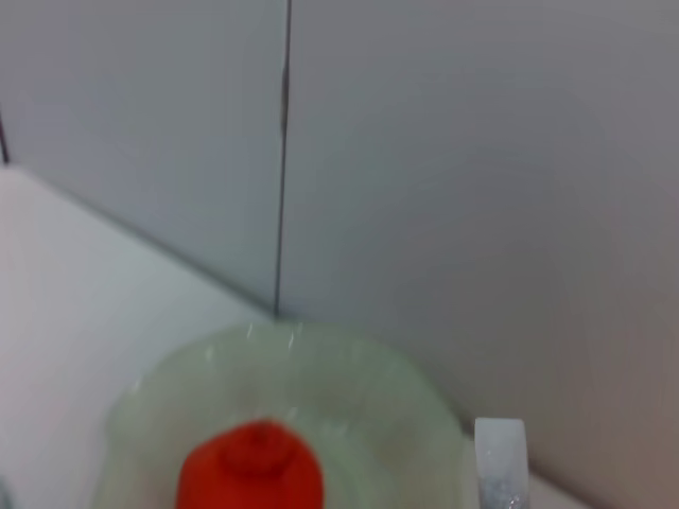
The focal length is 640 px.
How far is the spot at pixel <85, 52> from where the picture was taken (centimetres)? Approximately 57.6cm.
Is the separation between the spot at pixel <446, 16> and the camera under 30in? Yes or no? Yes.
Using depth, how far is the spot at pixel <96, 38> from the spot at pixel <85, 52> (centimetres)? About 2.5cm, straight-line.
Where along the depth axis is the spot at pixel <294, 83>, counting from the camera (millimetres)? Somewhere near 447mm.
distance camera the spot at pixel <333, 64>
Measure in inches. I'd say 16.5in.
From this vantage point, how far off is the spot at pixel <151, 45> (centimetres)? Approximately 52.0cm.
